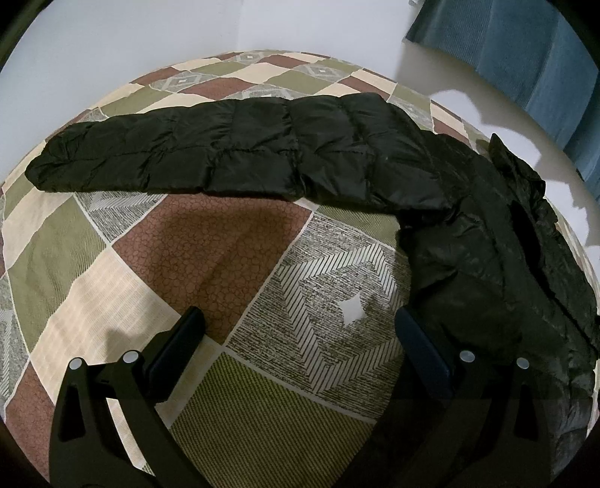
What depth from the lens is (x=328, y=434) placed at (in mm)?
83

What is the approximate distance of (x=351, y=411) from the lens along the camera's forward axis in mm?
91

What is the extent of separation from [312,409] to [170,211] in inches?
5.75

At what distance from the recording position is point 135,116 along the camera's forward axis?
185mm

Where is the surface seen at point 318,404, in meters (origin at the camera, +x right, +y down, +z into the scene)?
(0.009, 0.076, 0.091)

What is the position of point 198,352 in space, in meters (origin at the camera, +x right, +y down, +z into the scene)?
(-0.049, 0.052, 0.096)

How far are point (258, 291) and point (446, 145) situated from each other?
11.49 inches

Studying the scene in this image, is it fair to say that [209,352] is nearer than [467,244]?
Yes

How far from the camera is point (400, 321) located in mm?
103

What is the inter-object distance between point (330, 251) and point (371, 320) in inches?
1.92

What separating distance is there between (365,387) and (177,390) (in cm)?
9.3

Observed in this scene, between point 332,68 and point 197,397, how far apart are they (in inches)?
22.93

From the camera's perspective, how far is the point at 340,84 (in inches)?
13.59

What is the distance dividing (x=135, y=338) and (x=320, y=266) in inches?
4.46

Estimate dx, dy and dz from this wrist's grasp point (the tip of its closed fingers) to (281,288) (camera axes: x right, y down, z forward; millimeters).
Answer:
(-10, -11, -7)

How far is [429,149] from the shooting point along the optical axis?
7.94 inches

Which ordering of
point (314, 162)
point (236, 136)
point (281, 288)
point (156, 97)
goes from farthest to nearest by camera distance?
point (156, 97) → point (236, 136) → point (314, 162) → point (281, 288)

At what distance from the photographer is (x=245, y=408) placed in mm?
85

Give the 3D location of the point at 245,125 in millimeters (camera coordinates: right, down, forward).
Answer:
(-47, -107, 183)

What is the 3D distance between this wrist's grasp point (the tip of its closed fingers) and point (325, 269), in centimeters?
2.6

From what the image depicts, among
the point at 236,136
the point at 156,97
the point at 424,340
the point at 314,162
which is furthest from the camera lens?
the point at 156,97

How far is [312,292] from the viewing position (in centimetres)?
12.5

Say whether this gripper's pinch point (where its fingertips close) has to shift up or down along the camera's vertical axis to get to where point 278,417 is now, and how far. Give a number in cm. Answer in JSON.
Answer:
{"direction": "down", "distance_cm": 4.5}

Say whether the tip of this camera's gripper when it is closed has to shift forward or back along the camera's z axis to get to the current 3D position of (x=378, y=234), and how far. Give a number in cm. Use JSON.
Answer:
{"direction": "forward", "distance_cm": 2.7}

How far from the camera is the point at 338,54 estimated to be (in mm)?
517

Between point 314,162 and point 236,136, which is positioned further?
point 236,136

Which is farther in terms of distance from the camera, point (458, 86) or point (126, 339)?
point (458, 86)
